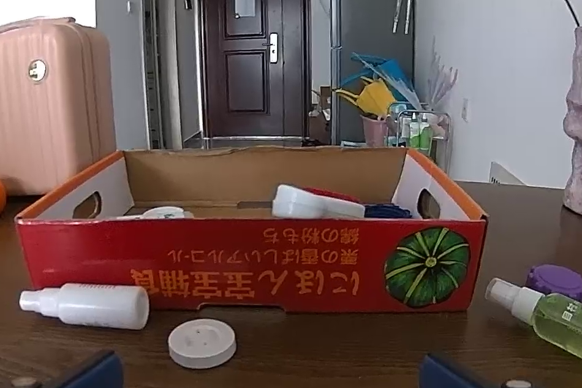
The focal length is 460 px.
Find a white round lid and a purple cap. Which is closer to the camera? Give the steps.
White round lid: at (197, 342), depth ≈ 26.8 cm
Purple cap: at (547, 279), depth ≈ 30.9 cm
Compare the depths: 26.8 < 30.9
Answer: white round lid
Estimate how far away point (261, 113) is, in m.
4.767
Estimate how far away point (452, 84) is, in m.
1.919
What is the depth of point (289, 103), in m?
4.685
